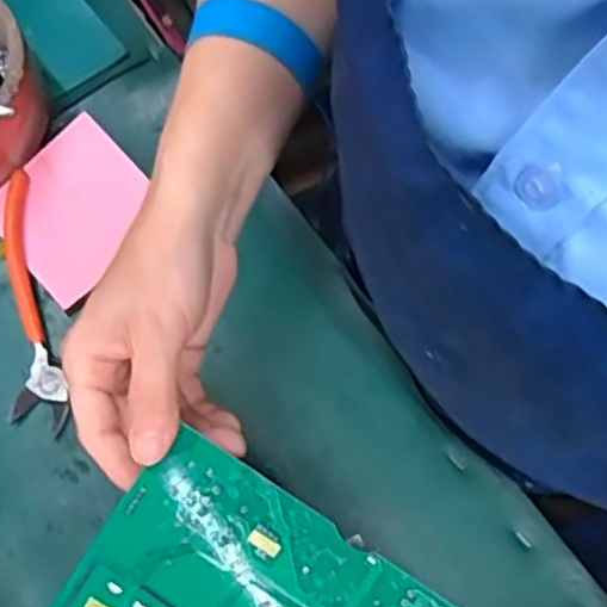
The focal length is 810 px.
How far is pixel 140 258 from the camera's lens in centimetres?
29.8

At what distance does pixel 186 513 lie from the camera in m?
0.297

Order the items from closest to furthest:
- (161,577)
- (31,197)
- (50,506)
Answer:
1. (161,577)
2. (50,506)
3. (31,197)

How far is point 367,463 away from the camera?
434 mm

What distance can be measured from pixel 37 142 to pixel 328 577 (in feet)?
1.054

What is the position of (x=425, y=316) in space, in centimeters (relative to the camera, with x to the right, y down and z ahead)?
(4.0, 0.5, 26.8)

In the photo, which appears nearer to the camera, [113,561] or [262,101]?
[113,561]

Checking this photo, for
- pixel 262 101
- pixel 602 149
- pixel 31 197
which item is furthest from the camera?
pixel 31 197

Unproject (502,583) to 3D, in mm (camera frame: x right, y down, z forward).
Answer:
(102, 144, 411)

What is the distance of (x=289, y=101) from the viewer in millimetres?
358

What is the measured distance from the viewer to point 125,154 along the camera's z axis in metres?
0.478

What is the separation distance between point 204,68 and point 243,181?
0.049 metres

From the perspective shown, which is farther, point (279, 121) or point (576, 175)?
point (279, 121)

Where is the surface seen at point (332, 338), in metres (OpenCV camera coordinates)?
(0.016, 0.020, 0.461)

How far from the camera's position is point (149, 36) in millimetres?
511

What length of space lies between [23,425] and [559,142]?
0.331 m

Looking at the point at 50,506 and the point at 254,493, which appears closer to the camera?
the point at 254,493

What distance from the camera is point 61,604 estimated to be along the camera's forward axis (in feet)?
0.969

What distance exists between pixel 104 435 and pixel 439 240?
160 millimetres

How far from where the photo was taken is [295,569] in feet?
0.966

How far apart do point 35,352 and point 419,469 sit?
0.722 ft

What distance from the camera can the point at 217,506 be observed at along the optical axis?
29.8cm

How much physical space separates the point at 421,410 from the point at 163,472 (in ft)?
0.609
